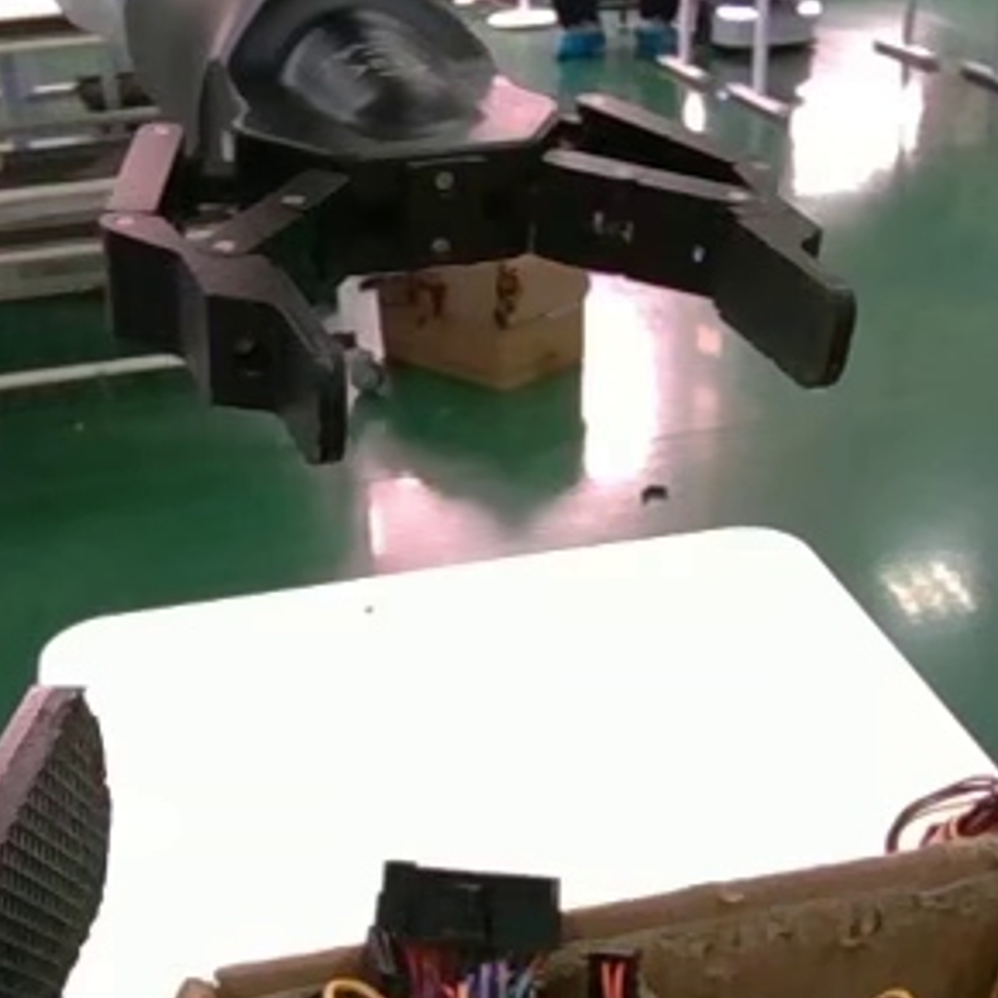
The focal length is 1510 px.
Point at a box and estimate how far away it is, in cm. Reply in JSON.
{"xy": [476, 321], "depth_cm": 287.1}
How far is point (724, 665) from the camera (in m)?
1.00
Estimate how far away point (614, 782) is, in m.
0.90
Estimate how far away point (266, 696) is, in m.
0.99
